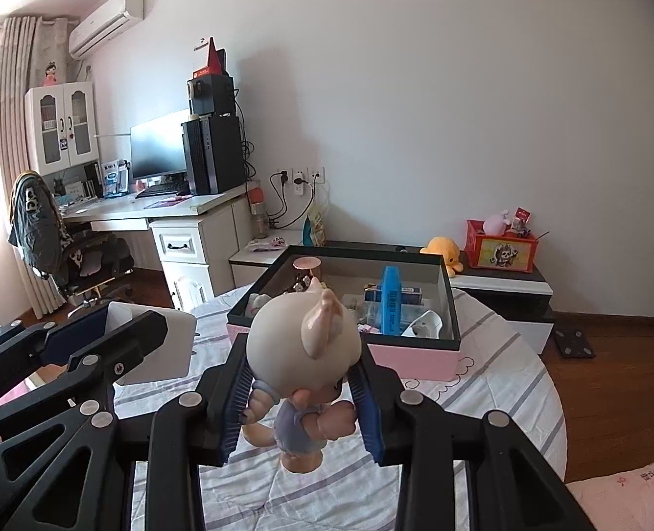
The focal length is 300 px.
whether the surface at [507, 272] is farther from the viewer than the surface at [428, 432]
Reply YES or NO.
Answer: YES
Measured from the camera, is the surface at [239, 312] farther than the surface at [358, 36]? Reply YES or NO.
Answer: NO
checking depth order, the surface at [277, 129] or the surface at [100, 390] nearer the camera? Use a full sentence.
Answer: Of the two, the surface at [277, 129] and the surface at [100, 390], the one nearest the camera is the surface at [100, 390].
